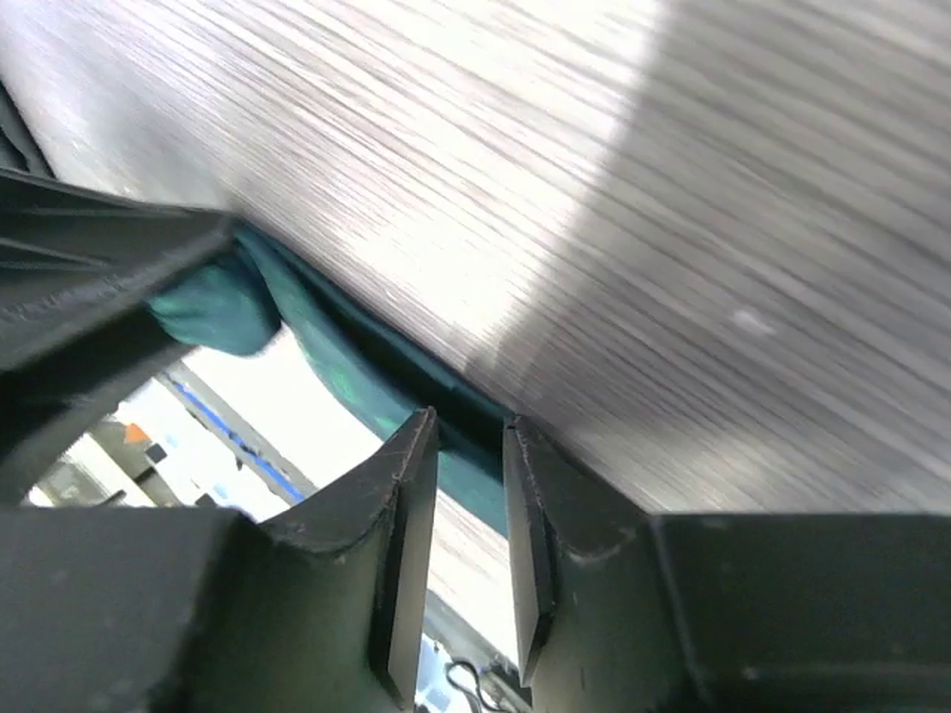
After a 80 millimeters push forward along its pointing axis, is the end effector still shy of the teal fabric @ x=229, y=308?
no
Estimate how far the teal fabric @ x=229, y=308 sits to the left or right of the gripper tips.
Approximately 74 millimeters to the left.
